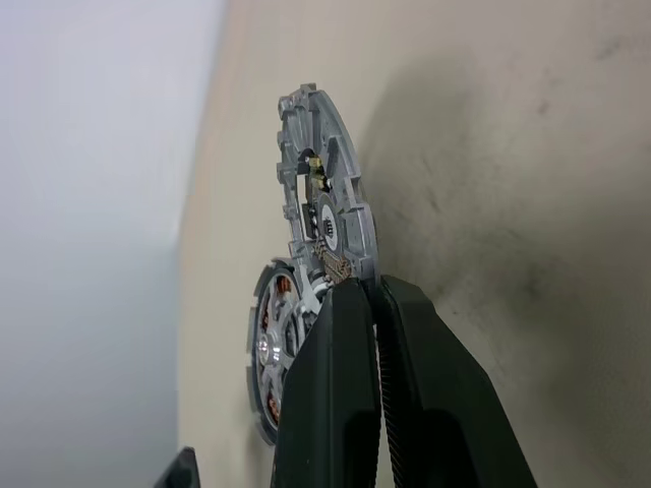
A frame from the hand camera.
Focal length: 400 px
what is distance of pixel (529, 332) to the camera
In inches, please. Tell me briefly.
From the lens, pixel (529, 332) is about 3.7 inches away.

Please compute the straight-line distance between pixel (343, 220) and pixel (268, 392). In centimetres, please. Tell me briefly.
From pixel (343, 220) to pixel (268, 392) it is 11.4 centimetres.

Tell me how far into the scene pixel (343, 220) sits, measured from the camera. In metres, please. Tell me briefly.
Pixel (343, 220) lies at roughly 0.101 metres from the camera.

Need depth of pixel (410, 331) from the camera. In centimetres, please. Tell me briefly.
The distance from the camera to pixel (410, 331) is 7.1 centimetres.

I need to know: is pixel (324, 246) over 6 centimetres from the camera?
yes

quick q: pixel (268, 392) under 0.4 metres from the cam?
yes

